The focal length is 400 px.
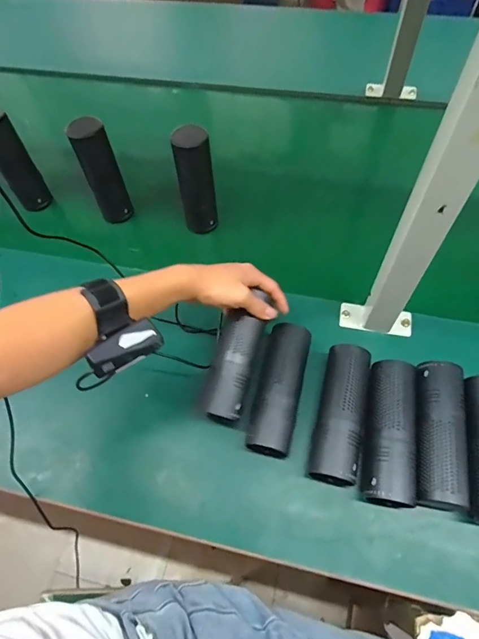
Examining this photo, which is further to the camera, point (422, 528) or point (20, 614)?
point (422, 528)

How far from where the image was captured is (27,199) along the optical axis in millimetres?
706

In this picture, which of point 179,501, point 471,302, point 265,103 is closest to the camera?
point 179,501

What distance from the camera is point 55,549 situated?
116.8 cm

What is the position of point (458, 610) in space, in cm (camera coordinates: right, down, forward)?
(23.4, 31.0, 42.8)

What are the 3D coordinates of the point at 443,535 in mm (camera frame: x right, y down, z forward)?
(232, 246, 457)

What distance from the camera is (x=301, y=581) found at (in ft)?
3.217

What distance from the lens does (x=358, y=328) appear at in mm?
574

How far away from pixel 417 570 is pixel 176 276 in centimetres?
41.2

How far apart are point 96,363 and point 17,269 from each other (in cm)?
44.2

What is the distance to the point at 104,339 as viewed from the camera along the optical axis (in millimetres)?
391

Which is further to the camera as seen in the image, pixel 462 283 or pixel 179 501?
pixel 462 283

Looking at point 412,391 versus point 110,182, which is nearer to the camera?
point 412,391

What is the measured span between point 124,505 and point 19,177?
1.789 feet

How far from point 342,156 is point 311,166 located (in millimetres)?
160

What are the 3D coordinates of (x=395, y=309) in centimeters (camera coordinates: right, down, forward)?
(20.1, -1.3, 51.5)

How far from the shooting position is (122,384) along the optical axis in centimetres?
55.2

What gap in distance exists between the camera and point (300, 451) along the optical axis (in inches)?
19.73

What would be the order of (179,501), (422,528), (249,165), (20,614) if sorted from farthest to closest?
(249,165) → (179,501) → (422,528) → (20,614)

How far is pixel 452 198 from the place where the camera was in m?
0.351

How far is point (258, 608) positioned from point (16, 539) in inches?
40.20

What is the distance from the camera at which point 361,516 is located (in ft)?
1.526

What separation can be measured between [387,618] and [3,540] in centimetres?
110.6
